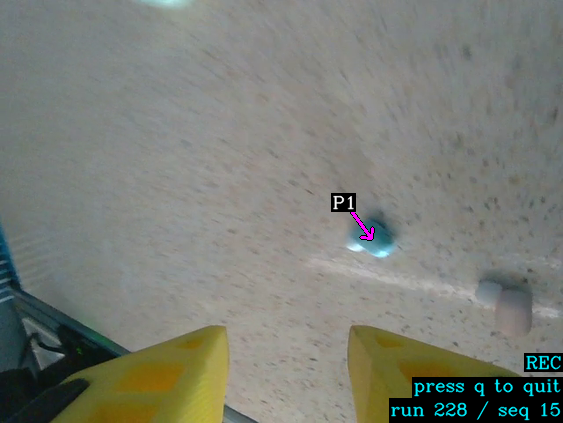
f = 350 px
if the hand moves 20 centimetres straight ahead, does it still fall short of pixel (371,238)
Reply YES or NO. NO
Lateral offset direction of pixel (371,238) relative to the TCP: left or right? Right
